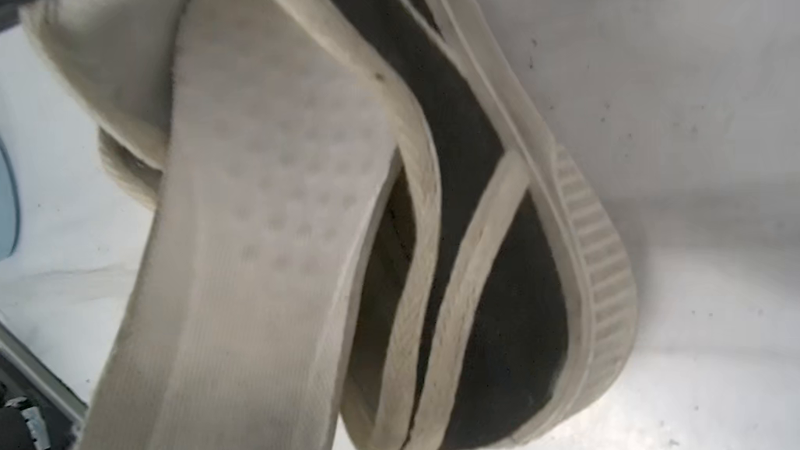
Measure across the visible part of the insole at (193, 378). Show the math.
Actual size ~ 5.4 cm
Opposite edges: (110, 356), (335, 417)
Apparent size = sqrt((335 - 110)**2 + (417 - 356)**2) = 233 px
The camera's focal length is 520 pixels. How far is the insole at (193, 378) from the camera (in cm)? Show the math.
Distance from the camera = focal length * actual size / apparent size = 520 * 5.4 / 233 = 12.1 cm
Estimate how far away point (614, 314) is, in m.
0.138
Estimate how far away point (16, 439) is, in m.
0.396
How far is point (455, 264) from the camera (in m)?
0.116
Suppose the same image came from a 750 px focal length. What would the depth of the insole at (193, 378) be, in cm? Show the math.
Distance from the camera = focal length * actual size / apparent size = 750 * 5.4 / 233 = 17.4 cm
